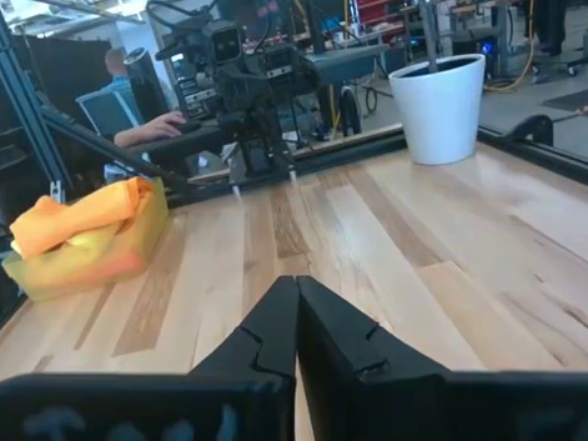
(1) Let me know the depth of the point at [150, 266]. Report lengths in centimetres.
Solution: I'd estimate 54.7 centimetres.
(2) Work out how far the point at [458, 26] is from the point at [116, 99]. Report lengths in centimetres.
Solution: Roughly 390.5 centimetres in a straight line.
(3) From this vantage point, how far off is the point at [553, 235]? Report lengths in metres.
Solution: Close to 0.411 metres.
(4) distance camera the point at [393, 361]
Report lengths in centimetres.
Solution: Approximately 6.3 centimetres.
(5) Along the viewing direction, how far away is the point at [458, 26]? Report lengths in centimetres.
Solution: It's 470.7 centimetres away.
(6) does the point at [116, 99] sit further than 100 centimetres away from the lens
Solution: Yes
